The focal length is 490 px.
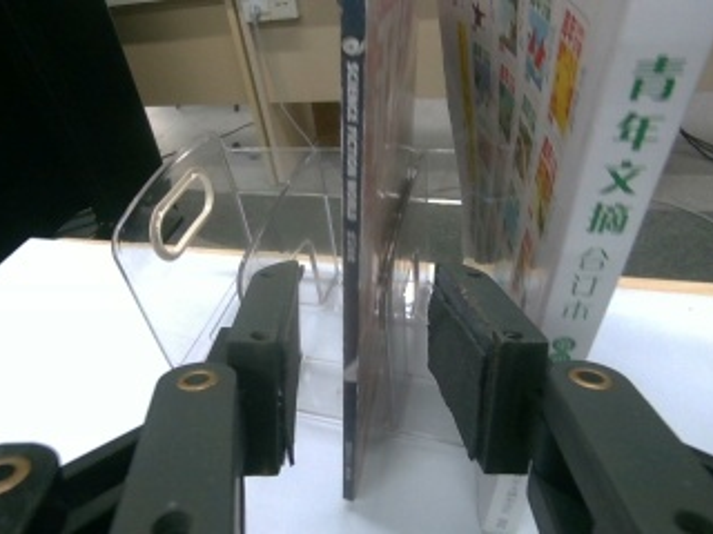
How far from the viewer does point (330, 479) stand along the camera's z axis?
0.294 meters

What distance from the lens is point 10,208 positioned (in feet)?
4.417

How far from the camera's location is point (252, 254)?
0.900 feet

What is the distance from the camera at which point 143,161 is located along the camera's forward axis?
4.961 ft

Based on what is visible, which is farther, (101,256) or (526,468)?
(101,256)

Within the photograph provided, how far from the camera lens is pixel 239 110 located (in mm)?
2408

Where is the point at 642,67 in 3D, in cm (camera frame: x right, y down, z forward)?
(5.7, -4.0, 10.0)

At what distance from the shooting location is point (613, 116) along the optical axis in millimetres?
108

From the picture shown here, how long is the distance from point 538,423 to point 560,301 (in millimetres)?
78

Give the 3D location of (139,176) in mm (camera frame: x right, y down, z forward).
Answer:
(-715, -297, 1545)

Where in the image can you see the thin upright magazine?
(362, 223)

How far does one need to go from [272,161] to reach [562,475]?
334 mm

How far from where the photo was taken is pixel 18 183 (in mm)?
1361

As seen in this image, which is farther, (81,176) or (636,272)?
(81,176)

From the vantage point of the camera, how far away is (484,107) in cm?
23.8

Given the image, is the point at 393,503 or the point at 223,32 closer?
the point at 393,503

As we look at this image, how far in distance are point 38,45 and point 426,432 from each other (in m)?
1.445

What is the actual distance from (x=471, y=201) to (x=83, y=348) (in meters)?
0.339
